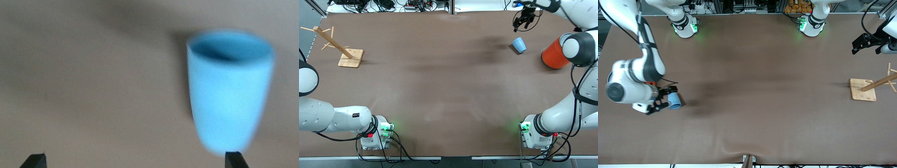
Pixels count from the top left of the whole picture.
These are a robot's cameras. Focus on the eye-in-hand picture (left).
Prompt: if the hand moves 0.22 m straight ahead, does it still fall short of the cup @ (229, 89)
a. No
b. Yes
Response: a. No

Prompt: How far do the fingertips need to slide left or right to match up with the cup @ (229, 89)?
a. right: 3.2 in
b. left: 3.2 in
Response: a. right: 3.2 in

